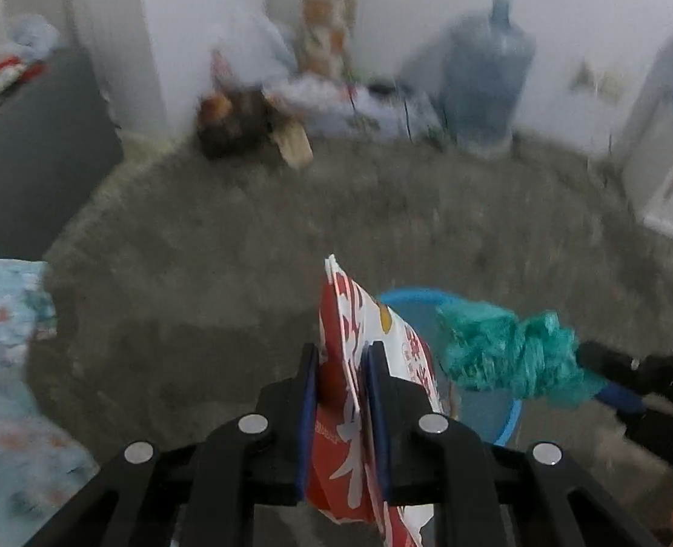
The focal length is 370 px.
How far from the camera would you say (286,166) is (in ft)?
3.16

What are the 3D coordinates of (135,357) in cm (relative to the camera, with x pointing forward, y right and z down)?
(63.7, -38.9, 16.5)

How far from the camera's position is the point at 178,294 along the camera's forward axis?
2.372 feet

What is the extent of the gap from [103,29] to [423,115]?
1.00 meters

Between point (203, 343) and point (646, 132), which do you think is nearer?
point (203, 343)

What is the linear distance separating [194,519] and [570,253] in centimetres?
100.1

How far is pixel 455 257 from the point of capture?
80.3cm

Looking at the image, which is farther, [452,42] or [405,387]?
[452,42]

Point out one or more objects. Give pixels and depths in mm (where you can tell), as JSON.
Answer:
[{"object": "bag", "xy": [504, 355], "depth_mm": 214}, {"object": "blue basket", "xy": [492, 410]}, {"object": "grey cabinet", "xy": [28, 162]}]

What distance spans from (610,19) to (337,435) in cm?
131.1

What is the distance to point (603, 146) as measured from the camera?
1.04 metres

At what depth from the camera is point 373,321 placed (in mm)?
136

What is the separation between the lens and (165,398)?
0.60 meters

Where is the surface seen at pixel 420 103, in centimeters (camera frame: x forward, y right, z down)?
(103.9, 25.7, -51.9)

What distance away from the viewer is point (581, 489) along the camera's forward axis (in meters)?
0.05

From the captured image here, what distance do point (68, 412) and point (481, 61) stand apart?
4.217 ft

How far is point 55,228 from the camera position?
0.78m

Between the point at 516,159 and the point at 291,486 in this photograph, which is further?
the point at 516,159
